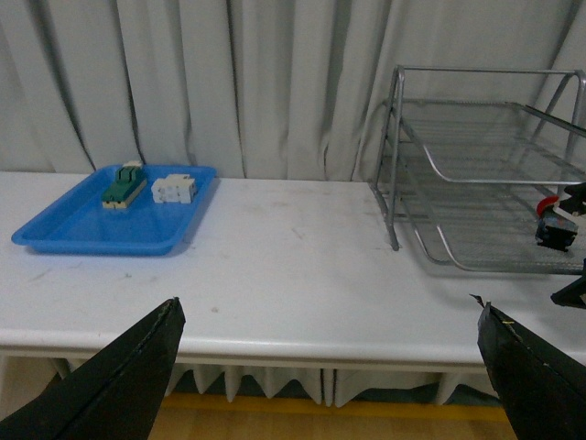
Operator: Estimate the camera's range to the white block seen at <175, 190>. Report lengths in m. Number only.
Robot: 0.700
Operator: The white block seen at <175, 190> — how long is it, in m? Number only.
Robot: 0.087
Operator: Calculate the distance from the green-and-cream component seen at <124, 183> to the white block seen at <175, 190>. Report lengths in m. Number only.
Robot: 0.123
Operator: Which of these two is further from the camera: the green-and-cream component seen at <124, 183>, the button seen at <551, 225>?
Robot: green-and-cream component
